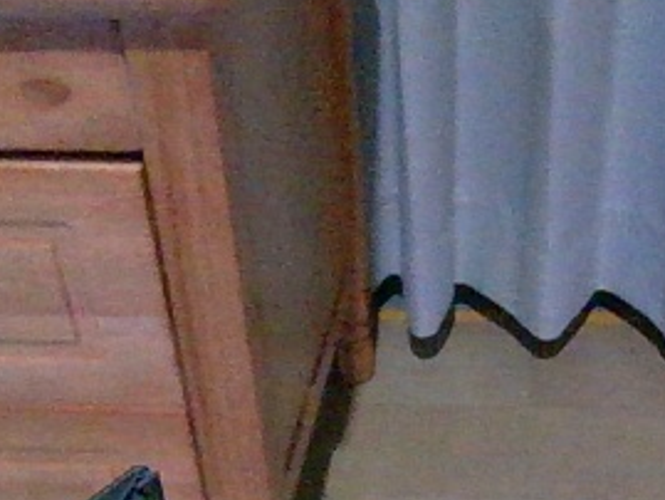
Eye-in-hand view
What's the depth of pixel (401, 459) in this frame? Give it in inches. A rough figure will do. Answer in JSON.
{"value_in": 36}
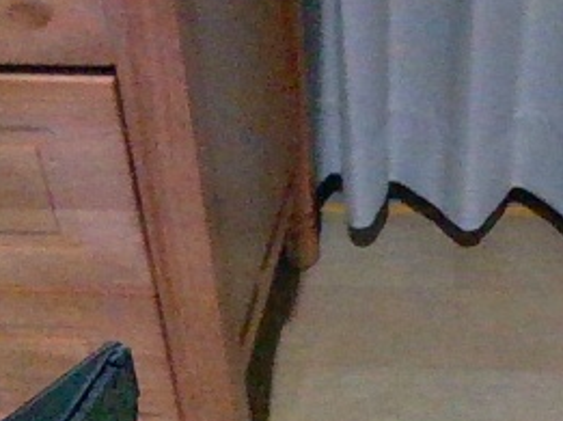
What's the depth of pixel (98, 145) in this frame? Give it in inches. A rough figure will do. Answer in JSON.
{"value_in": 20}
